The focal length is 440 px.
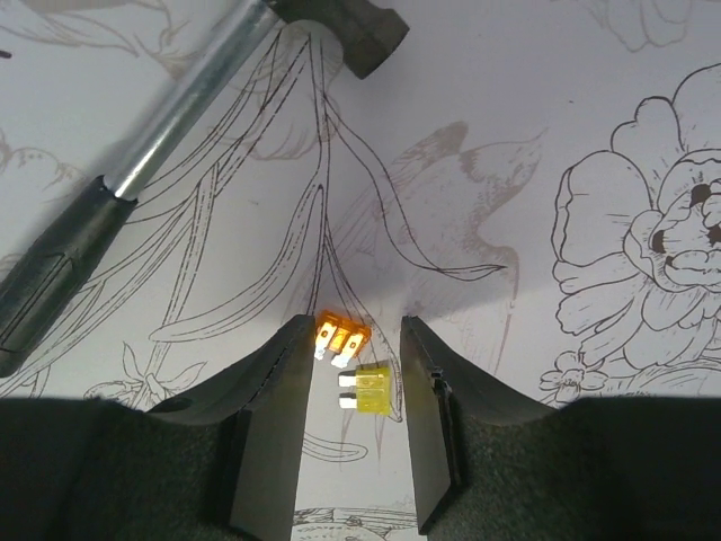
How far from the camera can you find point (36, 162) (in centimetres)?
12.7

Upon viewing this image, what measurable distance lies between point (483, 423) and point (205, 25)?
0.119 metres

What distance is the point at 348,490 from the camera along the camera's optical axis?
0.183m

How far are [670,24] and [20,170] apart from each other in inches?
7.53

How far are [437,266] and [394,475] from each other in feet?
0.304

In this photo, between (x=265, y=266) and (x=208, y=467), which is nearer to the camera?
(x=208, y=467)

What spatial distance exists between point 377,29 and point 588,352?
0.133 m

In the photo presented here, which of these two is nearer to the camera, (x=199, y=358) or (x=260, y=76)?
(x=260, y=76)

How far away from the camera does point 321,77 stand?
0.124 meters

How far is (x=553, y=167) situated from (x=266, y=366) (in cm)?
10.5

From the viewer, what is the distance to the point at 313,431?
170mm

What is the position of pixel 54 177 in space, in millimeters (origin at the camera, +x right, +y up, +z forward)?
(-91, 28, 129)

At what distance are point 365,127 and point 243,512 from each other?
10.2 centimetres

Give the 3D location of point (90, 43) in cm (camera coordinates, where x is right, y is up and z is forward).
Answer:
(-7.3, 6.1, 11.7)

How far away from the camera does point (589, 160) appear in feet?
0.450

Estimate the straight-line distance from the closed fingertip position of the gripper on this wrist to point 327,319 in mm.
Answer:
7

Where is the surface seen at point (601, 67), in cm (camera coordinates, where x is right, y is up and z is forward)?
(6.9, 6.0, 12.7)

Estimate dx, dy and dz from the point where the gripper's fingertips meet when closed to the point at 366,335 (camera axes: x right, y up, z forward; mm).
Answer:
(7, -4, 5)

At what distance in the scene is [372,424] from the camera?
0.560 ft

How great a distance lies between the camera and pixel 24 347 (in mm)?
139

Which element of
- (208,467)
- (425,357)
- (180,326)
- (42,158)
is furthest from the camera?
(180,326)

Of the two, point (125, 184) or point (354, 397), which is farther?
point (354, 397)

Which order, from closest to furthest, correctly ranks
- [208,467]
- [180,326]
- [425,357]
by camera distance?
[208,467]
[425,357]
[180,326]

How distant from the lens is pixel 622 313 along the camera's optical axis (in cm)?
15.9

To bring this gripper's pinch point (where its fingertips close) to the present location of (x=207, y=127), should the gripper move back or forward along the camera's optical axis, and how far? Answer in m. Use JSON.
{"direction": "back", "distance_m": 0.022}

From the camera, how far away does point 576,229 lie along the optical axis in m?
0.145

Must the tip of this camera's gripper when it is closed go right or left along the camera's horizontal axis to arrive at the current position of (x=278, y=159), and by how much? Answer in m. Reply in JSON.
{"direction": "left", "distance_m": 0.020}
